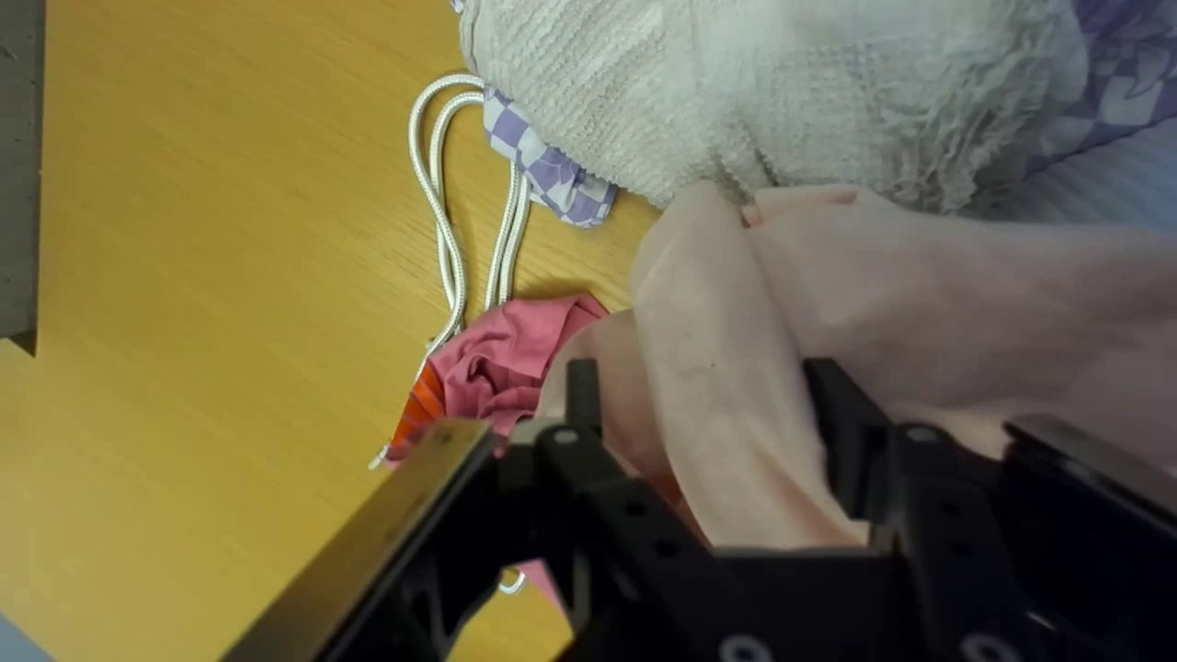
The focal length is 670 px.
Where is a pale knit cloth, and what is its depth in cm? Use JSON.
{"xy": [880, 95], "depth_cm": 19.0}
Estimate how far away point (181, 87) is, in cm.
44.0
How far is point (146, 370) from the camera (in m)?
0.55
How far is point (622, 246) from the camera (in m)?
0.36
